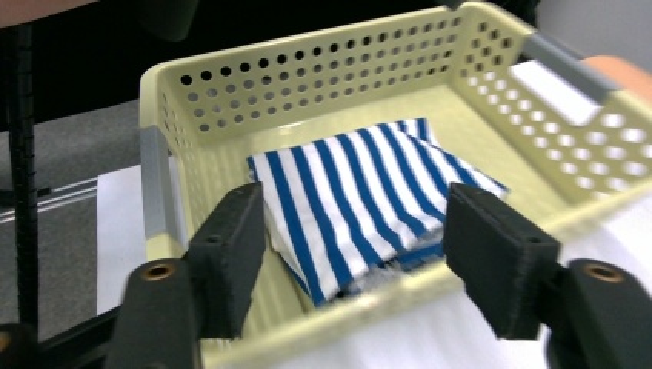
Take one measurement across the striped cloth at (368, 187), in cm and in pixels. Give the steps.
Real span ~ 14.5 cm
Edges: (271, 237), (443, 150)
Span in the image = sqrt((443 - 271)**2 + (237 - 150)**2) = 193 px
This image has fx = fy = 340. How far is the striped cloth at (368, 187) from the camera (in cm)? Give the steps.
Distance = focal length * real span / span in the image = 340 * 14.5 / 193 = 25.5 cm
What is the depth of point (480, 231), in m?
0.083
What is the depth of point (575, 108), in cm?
32.8
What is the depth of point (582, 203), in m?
0.247
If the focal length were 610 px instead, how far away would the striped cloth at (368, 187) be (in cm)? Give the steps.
Distance = focal length * real span / span in the image = 610 * 14.5 / 193 = 45.8 cm
